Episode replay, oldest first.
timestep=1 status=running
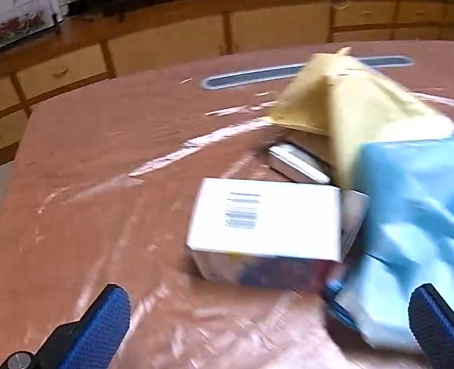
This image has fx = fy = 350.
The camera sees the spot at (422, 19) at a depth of 1786 millimetres.
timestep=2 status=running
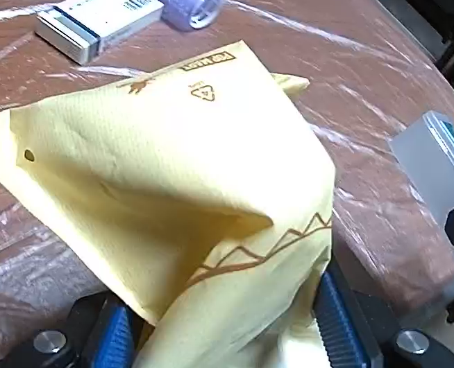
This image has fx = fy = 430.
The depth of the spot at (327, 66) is 373 millimetres.
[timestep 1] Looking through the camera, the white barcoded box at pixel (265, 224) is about 170 millimetres away.
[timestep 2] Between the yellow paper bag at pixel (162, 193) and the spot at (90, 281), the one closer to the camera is the yellow paper bag at pixel (162, 193).
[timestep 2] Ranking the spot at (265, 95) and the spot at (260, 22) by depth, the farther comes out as the spot at (260, 22).
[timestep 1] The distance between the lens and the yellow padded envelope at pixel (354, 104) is 212 millimetres.
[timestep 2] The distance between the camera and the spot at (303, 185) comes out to 79 millimetres.
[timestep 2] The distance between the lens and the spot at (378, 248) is 267 millimetres.
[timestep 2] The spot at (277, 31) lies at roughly 380 millimetres from the camera.
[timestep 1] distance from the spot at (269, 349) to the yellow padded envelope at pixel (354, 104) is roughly 159 millimetres
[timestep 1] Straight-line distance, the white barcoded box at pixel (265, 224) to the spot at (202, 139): 141 millimetres.
